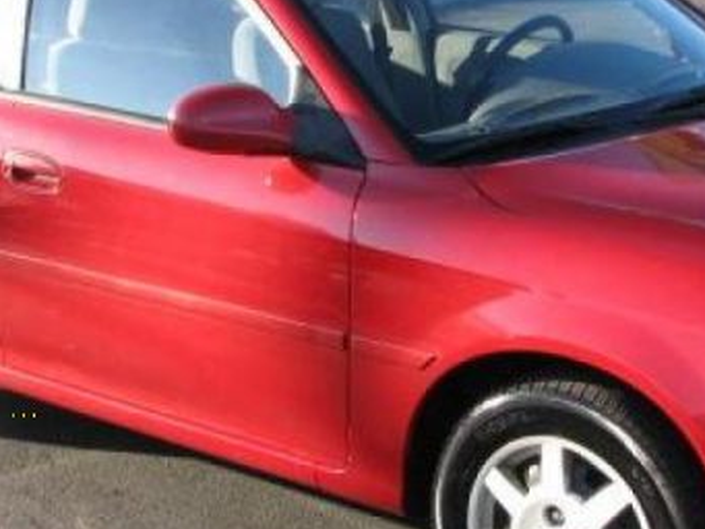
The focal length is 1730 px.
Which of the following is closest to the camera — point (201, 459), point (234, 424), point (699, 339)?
point (699, 339)

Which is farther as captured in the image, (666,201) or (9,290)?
(9,290)

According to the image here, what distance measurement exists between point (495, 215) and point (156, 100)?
3.44 feet

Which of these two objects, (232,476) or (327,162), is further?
(232,476)

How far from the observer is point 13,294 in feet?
15.1

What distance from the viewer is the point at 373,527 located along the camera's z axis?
453 cm

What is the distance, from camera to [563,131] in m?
4.07

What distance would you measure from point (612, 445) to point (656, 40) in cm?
158

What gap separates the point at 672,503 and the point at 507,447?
41 cm

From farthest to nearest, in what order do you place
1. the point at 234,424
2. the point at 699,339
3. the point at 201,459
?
1. the point at 201,459
2. the point at 234,424
3. the point at 699,339

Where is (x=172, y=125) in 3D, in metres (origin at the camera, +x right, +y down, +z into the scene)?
(-0.40, -0.31, 3.86)

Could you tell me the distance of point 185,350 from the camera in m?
4.20

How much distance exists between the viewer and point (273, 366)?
13.2ft

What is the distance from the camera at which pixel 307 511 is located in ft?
15.2

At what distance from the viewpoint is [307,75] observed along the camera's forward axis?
4.00 meters

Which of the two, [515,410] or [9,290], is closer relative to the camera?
[515,410]

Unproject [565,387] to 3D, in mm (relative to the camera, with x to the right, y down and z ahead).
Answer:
(436, 252, 3532)

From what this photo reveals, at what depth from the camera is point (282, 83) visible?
13.3 ft

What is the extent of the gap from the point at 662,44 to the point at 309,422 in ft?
4.89

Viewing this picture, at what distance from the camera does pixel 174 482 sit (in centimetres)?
483

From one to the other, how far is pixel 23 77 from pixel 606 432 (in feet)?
6.38

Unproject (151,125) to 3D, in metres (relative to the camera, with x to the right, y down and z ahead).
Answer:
(-0.49, -0.34, 4.26)

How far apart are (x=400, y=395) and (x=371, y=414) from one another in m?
0.11
